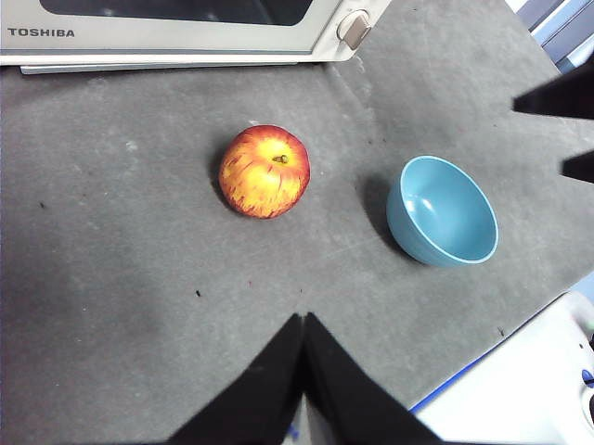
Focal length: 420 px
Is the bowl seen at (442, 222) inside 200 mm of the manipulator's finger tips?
no
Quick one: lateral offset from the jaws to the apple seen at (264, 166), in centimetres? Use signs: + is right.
-3.1
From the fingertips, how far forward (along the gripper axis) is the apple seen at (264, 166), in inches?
8.5
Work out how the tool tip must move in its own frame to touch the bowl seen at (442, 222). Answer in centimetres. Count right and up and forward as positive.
(15.4, -9.3, 33.8)
